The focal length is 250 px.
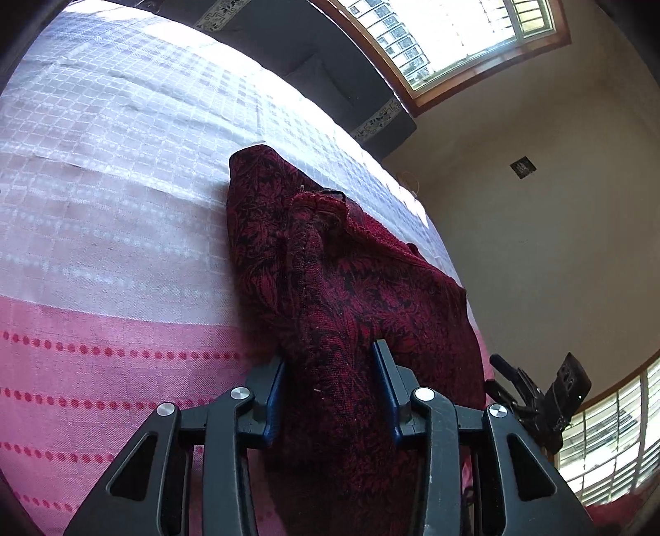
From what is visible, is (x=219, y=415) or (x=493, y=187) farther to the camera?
(x=493, y=187)

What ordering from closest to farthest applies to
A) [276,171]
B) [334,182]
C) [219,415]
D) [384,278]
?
1. [219,415]
2. [276,171]
3. [384,278]
4. [334,182]

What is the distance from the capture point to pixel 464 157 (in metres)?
1.804

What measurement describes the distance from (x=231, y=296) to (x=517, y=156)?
2.336 meters

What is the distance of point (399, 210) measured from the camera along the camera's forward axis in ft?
1.895

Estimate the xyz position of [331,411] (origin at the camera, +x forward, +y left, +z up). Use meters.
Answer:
(0.089, 0.000, -0.052)

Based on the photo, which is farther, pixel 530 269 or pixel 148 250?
pixel 530 269

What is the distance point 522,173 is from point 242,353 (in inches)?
88.98

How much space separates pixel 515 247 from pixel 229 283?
1.982 meters

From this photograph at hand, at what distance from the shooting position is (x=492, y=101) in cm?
127.8

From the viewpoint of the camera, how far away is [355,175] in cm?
41.8

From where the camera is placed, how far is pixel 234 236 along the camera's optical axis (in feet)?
0.420

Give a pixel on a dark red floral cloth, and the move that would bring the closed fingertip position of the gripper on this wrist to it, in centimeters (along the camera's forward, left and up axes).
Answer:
[370, 289], offset (2.3, -2.4, 2.8)

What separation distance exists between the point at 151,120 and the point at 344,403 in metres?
0.219

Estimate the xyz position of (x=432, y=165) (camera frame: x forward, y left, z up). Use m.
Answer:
(1.875, -0.861, 0.960)

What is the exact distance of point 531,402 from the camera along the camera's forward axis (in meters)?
0.249

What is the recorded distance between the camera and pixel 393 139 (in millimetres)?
1352

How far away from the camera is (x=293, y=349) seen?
10.1 cm
